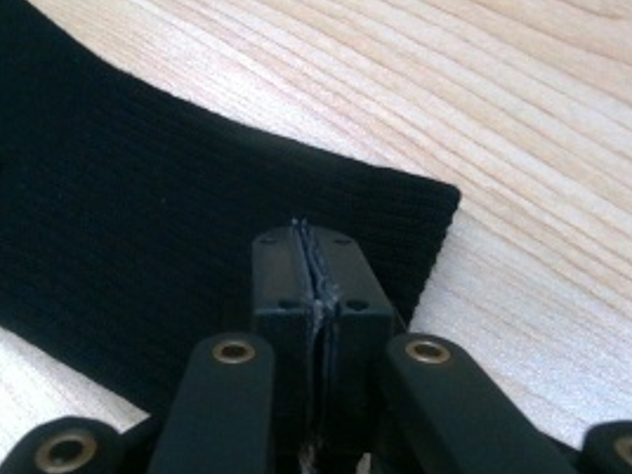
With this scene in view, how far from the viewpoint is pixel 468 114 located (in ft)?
0.470

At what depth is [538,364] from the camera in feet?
0.369

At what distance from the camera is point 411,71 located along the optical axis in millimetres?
150

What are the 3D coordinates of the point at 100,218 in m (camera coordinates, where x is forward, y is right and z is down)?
(0.104, -0.046, -0.004)

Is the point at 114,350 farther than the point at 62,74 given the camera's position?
No

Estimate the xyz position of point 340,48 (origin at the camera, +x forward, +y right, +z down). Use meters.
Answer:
(0.154, 0.007, -0.055)

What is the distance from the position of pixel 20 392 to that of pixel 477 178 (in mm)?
118

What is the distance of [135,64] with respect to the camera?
14.9 centimetres

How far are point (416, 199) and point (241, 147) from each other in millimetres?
41

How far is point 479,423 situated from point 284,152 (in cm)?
7.3

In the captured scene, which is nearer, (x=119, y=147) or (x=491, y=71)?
(x=119, y=147)

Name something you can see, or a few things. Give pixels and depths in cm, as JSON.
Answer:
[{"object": "sock", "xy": [45, 178], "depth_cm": 11.2}]

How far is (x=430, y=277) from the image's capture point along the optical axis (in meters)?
0.108

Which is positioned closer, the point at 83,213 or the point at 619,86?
the point at 83,213

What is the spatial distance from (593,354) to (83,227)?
109 millimetres

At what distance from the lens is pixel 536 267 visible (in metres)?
0.123

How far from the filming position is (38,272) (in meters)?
0.094

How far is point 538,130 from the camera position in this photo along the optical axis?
0.141 m
